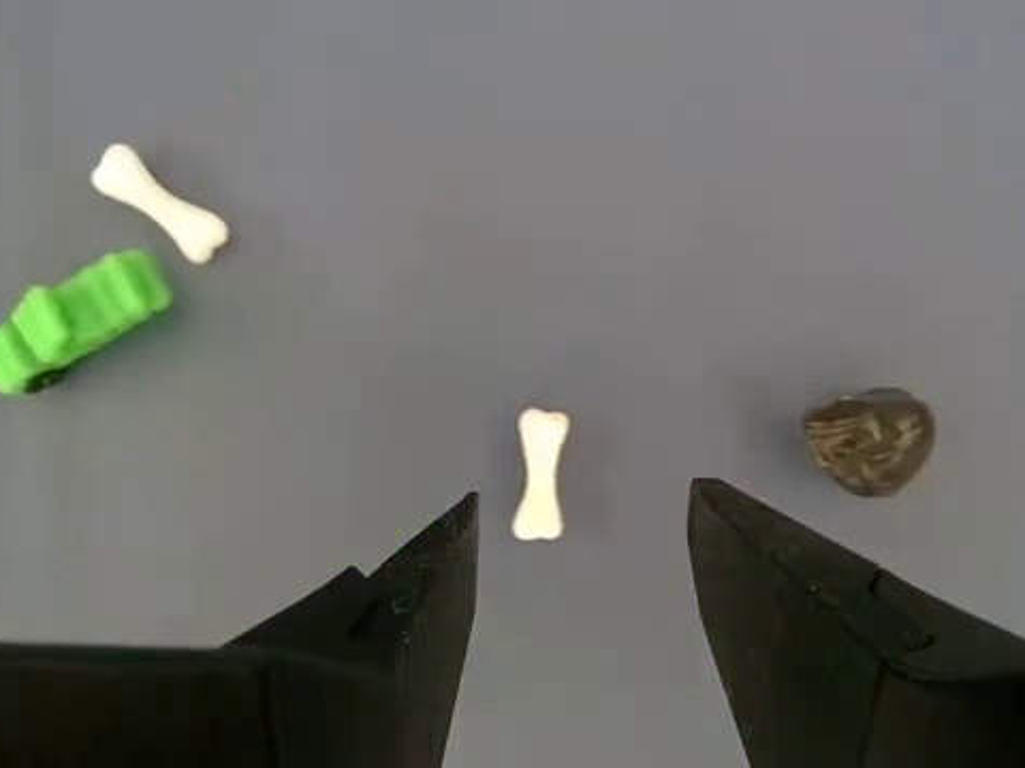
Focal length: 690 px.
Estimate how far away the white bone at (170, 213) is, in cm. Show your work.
Real size: about 2.6 cm
Endpoints: (100, 158), (216, 249)
Apparent size = sqrt((216 - 100)^2 + (249 - 158)^2) = 147 px
Distance from the camera = focal length * real size / apparent size = 690 * 2.6 / 147 = 12.2 cm
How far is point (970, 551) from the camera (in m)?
0.142
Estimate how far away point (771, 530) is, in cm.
8.4
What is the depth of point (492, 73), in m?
0.130
